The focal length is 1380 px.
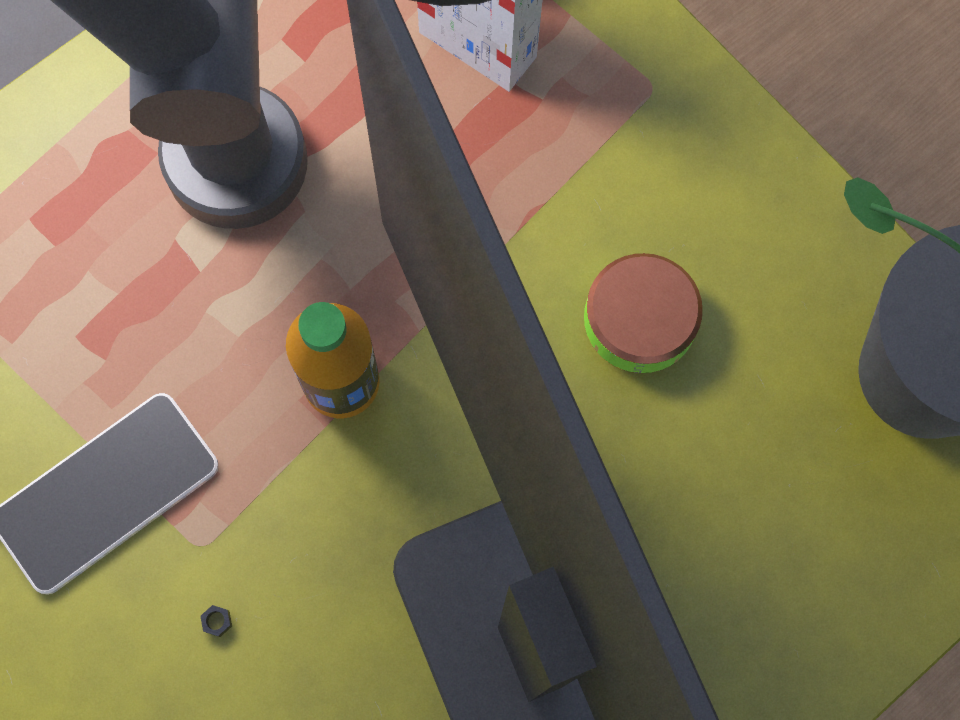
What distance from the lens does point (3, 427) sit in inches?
40.10

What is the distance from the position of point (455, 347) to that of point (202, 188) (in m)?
0.341

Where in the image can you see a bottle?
(333, 359)

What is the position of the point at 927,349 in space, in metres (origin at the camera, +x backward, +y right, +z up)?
(-0.908, 0.294, 0.007)

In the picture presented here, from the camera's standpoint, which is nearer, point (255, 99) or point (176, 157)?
point (255, 99)

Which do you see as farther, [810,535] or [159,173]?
[159,173]

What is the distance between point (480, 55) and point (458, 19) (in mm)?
39

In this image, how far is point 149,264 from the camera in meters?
1.053

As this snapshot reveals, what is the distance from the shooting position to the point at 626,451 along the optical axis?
1018 millimetres

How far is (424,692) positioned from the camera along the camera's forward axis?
3.185 feet

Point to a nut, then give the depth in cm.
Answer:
(206, 620), 97.4 cm

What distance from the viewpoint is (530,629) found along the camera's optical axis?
0.707m

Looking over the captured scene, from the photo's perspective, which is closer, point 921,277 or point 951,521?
point 921,277

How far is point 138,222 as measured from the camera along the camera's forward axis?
106.2cm

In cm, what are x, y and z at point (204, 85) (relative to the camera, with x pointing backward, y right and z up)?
(-85.7, -17.1, 17.0)

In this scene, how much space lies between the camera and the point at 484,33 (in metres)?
1.033

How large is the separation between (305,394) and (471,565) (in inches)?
6.73

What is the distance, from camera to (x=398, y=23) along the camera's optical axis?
0.558 metres

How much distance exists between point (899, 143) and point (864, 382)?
111.5 centimetres
